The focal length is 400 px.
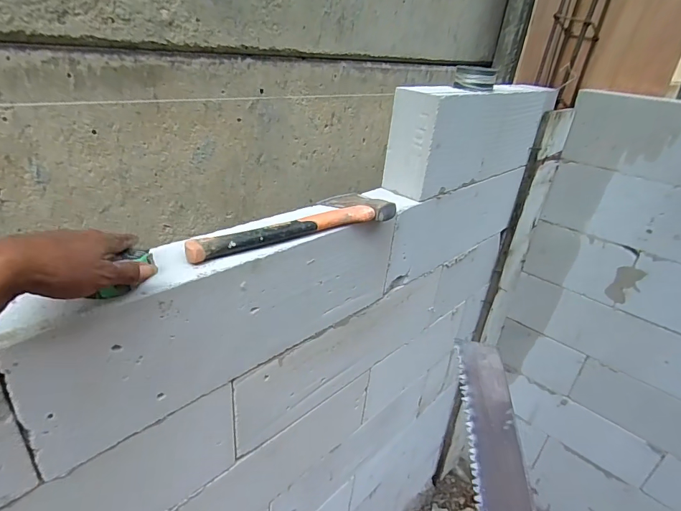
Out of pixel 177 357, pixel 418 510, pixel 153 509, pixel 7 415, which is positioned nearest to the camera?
pixel 7 415

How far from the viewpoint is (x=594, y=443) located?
1.47 m

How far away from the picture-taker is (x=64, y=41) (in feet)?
1.72

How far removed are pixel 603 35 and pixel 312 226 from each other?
1123mm

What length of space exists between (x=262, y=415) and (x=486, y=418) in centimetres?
39.3

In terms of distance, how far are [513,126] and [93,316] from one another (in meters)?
0.96

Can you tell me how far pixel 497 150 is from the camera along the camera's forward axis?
3.120 ft

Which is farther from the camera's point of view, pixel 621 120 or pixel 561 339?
pixel 561 339

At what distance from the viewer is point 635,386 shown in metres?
1.31

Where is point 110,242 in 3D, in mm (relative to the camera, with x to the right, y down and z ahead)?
(-234, -13, 408)

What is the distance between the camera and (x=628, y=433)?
1377 millimetres

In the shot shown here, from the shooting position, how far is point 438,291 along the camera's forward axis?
1048mm

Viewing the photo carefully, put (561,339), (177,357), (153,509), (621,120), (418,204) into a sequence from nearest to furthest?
(177,357) → (153,509) → (418,204) → (621,120) → (561,339)

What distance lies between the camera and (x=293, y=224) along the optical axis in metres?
0.59

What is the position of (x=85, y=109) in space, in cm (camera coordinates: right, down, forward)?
(-36.4, -20.8, 57.2)

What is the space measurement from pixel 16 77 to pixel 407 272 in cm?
71.4

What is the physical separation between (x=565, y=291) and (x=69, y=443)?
4.633 ft

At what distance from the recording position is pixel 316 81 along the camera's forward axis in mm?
841

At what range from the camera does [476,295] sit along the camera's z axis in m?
1.29

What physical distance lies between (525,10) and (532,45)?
0.13 metres

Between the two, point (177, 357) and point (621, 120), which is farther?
point (621, 120)

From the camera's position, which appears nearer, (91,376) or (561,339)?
(91,376)

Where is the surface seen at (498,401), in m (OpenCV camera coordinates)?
(0.197, 0.182, 0.500)
